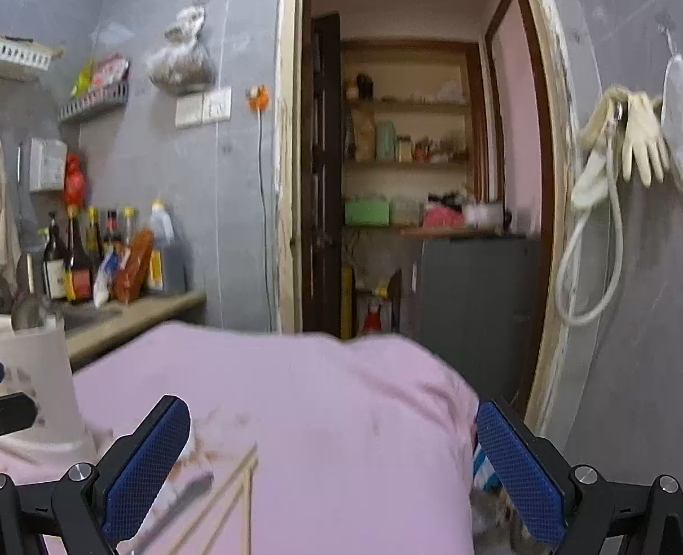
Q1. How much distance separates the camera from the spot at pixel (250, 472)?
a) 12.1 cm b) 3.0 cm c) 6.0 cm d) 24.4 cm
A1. d) 24.4 cm

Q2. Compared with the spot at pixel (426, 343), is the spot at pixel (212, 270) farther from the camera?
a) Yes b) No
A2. b) No

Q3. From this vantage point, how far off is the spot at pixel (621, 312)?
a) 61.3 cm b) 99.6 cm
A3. a) 61.3 cm

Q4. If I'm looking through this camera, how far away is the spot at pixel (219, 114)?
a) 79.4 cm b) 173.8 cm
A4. a) 79.4 cm

